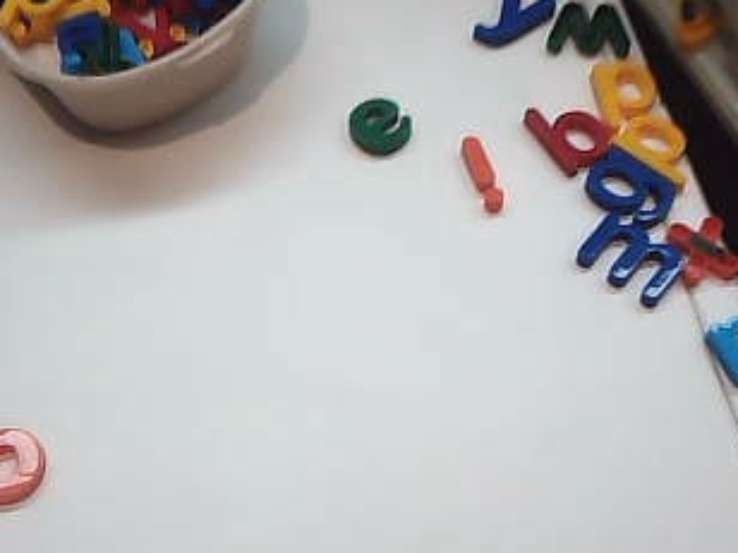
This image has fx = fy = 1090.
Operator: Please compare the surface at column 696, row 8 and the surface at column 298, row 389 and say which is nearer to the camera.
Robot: The surface at column 298, row 389
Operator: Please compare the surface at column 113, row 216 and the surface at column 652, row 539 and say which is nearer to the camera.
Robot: The surface at column 652, row 539
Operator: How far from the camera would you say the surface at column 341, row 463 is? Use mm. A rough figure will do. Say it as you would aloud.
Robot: Three hundred fifty-two millimetres
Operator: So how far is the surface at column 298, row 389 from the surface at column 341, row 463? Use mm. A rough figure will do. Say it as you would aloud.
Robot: Thirty-one millimetres
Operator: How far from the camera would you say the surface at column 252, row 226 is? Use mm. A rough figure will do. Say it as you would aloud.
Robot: Four hundred one millimetres
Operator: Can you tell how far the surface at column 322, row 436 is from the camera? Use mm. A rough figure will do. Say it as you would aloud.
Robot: Three hundred fifty-seven millimetres
